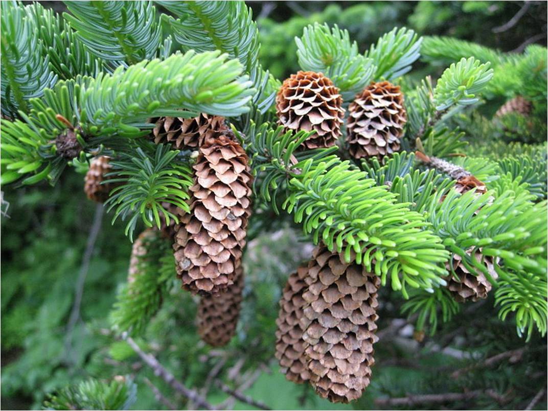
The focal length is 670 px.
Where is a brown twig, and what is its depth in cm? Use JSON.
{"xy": [427, 398], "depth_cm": 42.9}
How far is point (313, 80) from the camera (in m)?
0.321
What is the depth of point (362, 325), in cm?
30.6
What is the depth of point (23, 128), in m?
0.278
